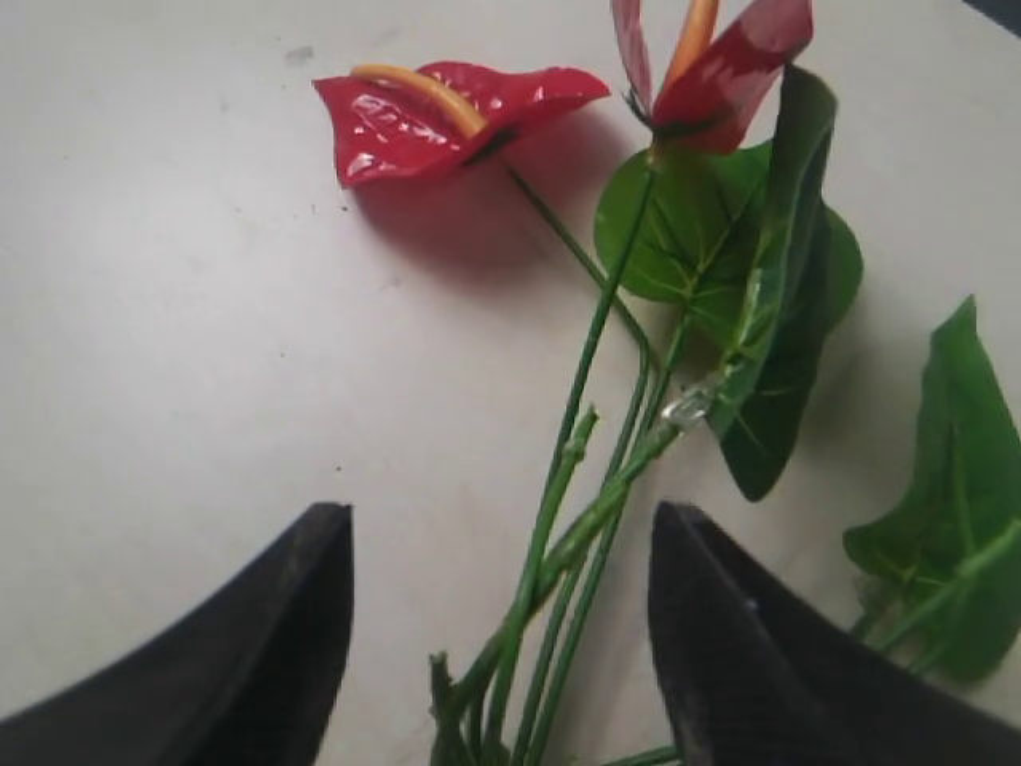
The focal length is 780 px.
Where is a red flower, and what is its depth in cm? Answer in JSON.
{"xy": [406, 123], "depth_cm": 24.4}
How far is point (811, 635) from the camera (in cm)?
8.1
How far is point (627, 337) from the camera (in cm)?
23.8
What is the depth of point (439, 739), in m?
0.197
